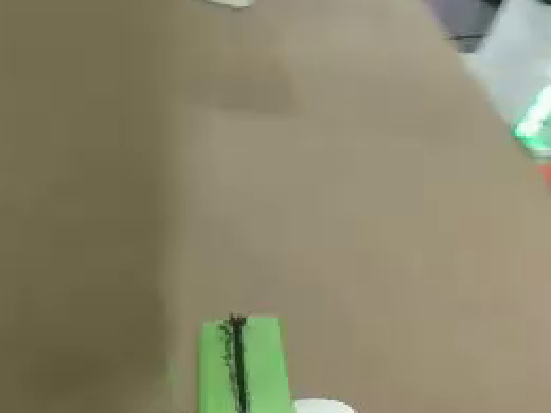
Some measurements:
As seen in the photo, which lies farther from the camera: point 344,20 or point 401,358? Answer: point 344,20
Of point 386,96 and point 369,181, which sits deeper in the scene? Answer: point 386,96
Guess how far point 407,229 is from the lens. [centimetres] Digits only. Answer: 49.4
Range to point 369,121 in centimetres? Digits only. Answer: 57.7
Depth estimate for point 221,297, please. [centimetres] Digits only. Answer: 40.0
